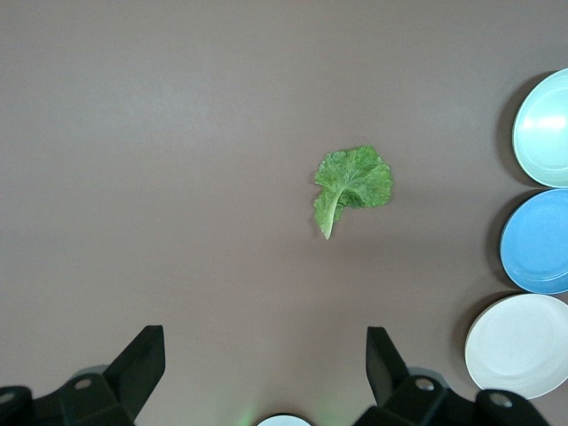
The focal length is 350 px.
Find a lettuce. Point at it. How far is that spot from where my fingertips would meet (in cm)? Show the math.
Where the fingertips would meet: at (265, 346), depth ≈ 16.4 cm
Lettuce: at (350, 184), depth ≈ 59.5 cm
Forward = object depth − fingertip depth = 59.5 − 16.4 = 43.1 cm
Right of the fingertips ≈ 12.0 cm
Down from the fingertips ≈ -11.9 cm
Total distance = √(forward² + right² + down²) = √(43.1² + 12.0² + (-11.9)²) = 46.3 cm
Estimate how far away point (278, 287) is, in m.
0.652
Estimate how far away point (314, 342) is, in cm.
67.6
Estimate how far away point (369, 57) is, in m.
0.572
